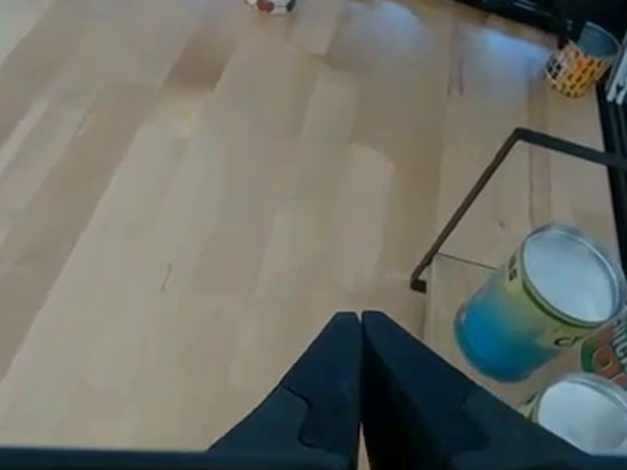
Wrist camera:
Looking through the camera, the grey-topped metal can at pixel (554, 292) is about 33.4 centimetres away.
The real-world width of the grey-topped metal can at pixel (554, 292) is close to 6.1 centimetres.
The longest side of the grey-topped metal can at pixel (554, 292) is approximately 11.3 centimetres.
